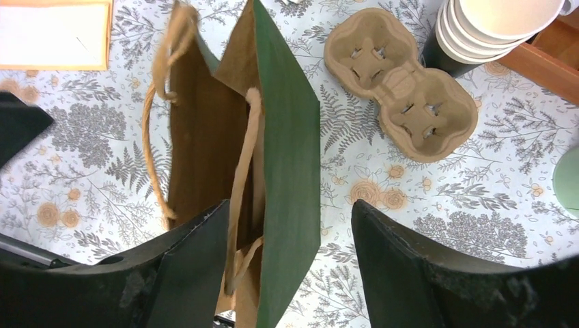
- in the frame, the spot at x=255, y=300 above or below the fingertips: below
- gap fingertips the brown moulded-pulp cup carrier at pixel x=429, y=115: 13.0 inches
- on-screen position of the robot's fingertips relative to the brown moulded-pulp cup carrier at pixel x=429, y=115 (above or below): below
